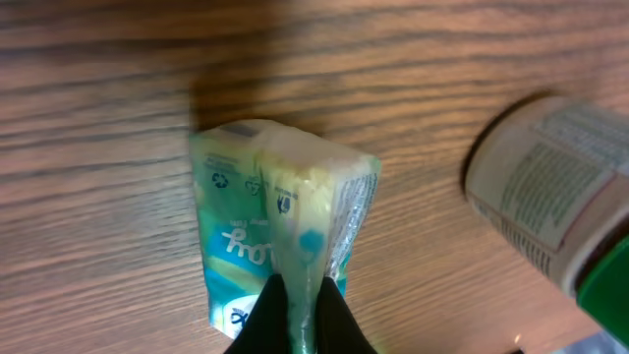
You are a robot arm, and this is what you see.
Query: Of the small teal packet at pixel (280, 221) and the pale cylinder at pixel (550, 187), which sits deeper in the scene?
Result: The pale cylinder.
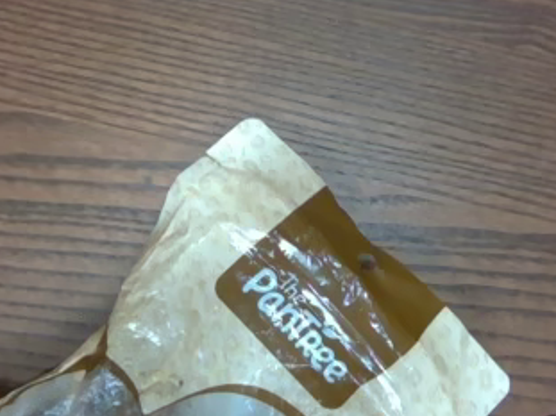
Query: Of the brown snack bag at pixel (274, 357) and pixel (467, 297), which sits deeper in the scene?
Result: Pixel (467, 297).
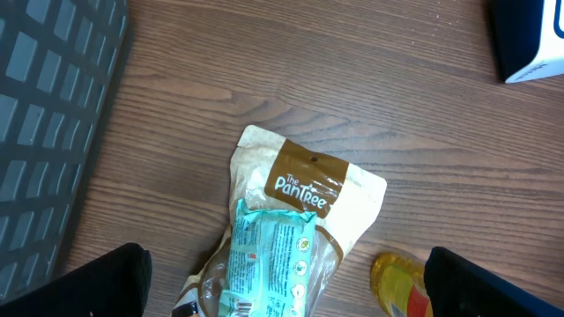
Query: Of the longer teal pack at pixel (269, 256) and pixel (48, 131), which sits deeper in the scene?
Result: The longer teal pack at pixel (269, 256).
